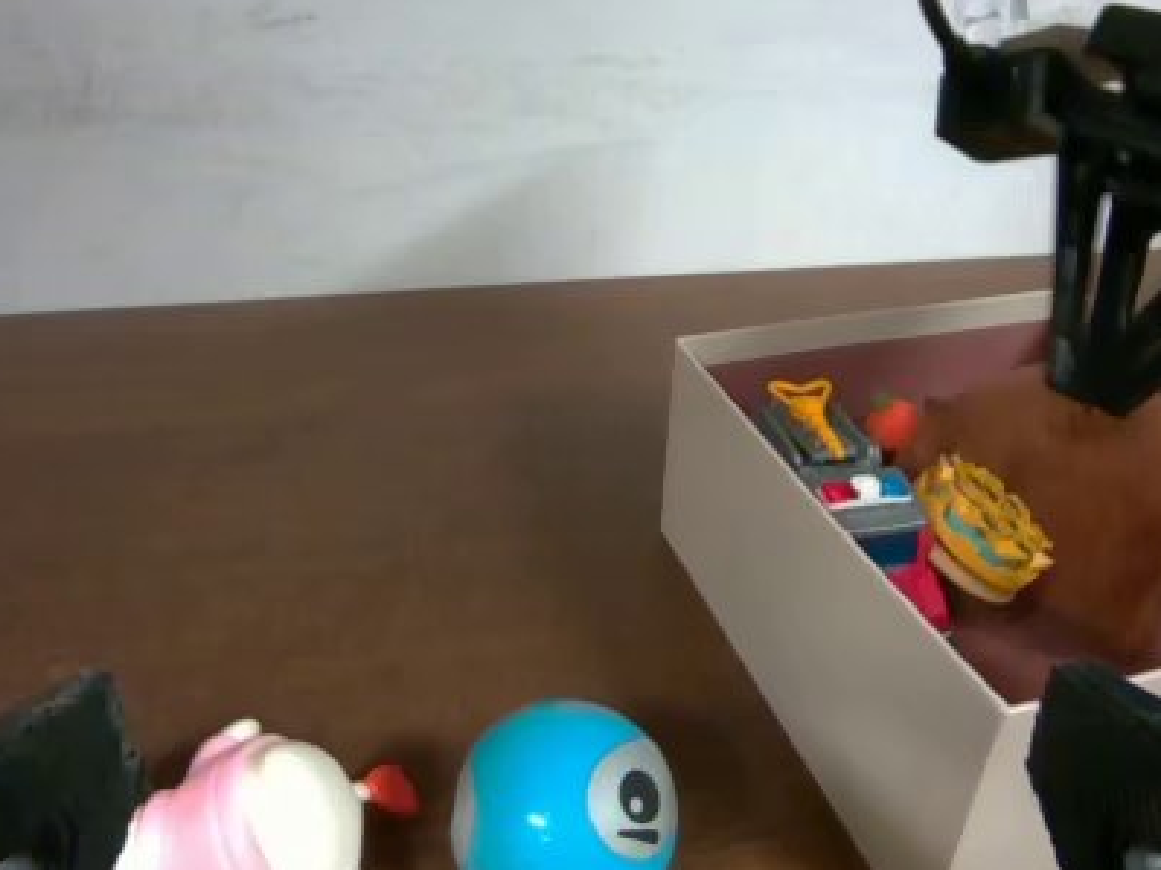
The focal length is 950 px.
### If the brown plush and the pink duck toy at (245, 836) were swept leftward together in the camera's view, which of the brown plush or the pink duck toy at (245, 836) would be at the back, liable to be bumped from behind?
the brown plush

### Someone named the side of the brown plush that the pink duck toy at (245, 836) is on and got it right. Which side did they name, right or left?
left

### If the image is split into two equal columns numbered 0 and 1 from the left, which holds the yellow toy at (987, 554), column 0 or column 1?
column 1

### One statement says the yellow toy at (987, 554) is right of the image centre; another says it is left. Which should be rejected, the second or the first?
the second

